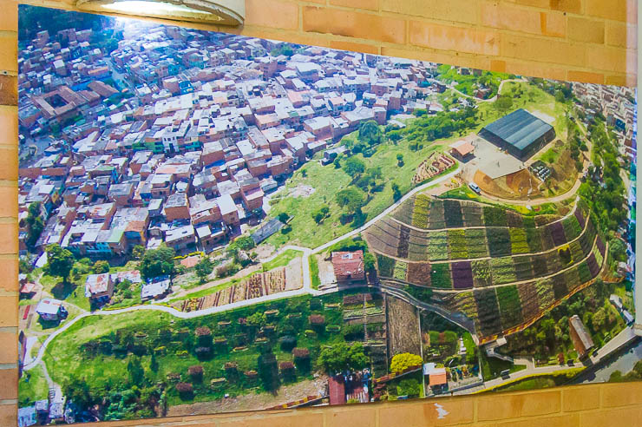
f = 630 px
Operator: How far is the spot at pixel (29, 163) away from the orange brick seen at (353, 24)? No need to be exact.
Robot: 0.7 metres
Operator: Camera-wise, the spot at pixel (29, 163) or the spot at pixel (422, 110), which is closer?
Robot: The spot at pixel (29, 163)
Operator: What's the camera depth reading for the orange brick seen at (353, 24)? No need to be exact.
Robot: 1.4 metres
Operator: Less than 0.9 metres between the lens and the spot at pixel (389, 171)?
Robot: Nope
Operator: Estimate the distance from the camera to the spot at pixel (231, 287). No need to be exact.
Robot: 1.2 metres
